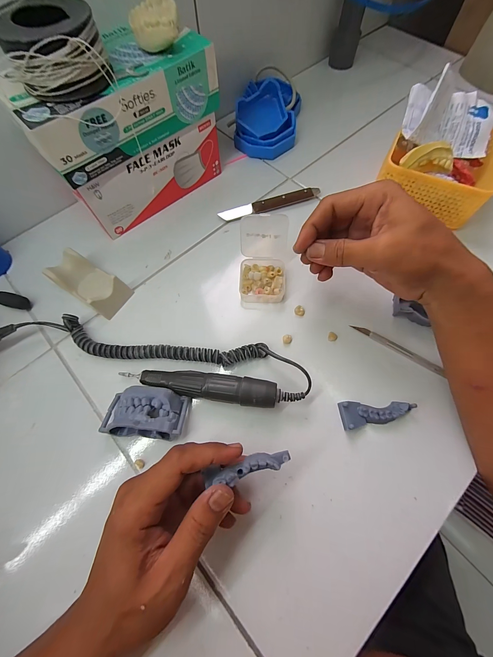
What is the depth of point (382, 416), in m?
0.253
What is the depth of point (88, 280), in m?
0.302
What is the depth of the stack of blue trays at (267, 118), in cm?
41.2
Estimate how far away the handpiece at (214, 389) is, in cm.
26.9
